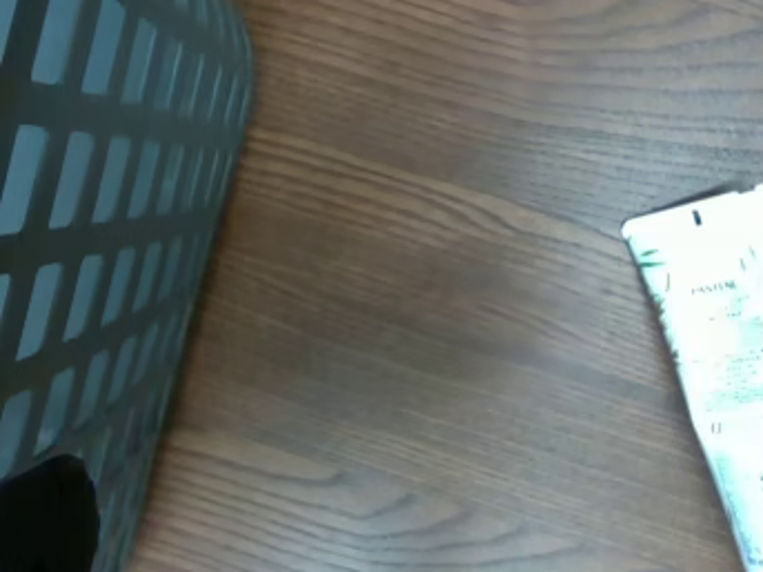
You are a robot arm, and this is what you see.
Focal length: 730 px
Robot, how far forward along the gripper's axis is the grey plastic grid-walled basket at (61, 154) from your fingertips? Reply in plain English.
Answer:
Along the gripper's pointing direction, the grey plastic grid-walled basket at (61, 154) lies ahead of the fingertips by 3.9 in.
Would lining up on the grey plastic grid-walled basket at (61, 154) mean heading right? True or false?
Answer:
false
